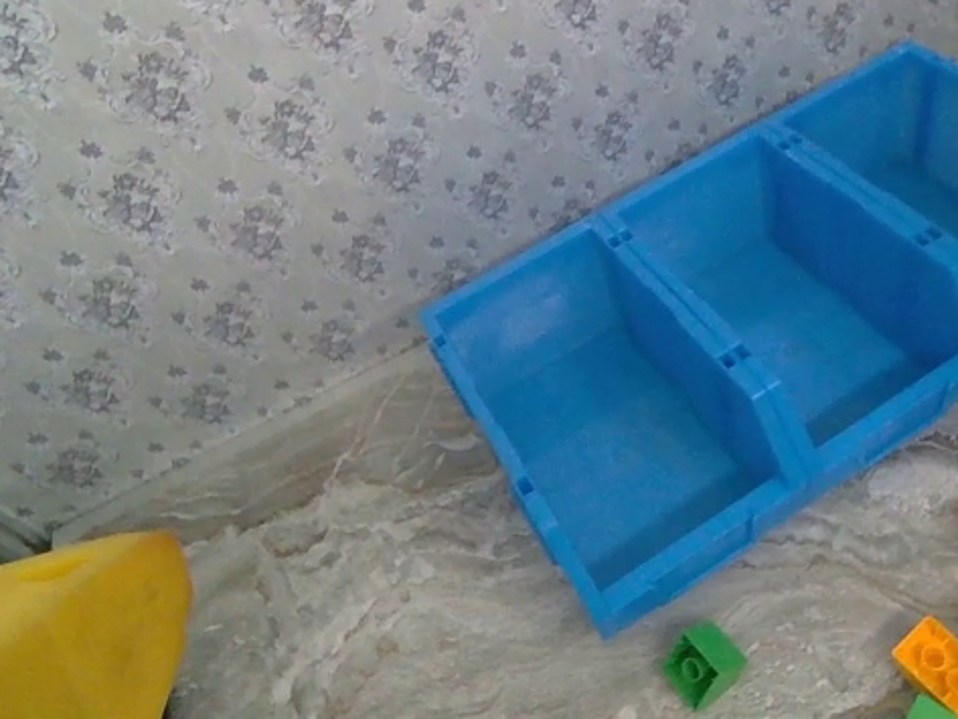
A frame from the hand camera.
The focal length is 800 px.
sideways move to the green lego at [705, 663]: 2.9 in to the right
end effector approach distance the green lego at [705, 663]: 9.7 in
the blue bin at [732, 339] left or right of hand: Right
fingertips to the blue bin at [732, 339] along approach axis: 14.0 in
